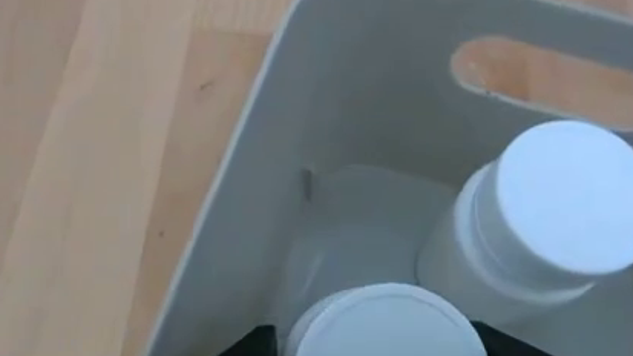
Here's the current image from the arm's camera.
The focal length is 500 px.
What's the approach-axis offset to the basket near (287, 111) from the fingertips in cm?
3.7cm

In image terms, is the basket near (287, 111) left of the end effector?
yes

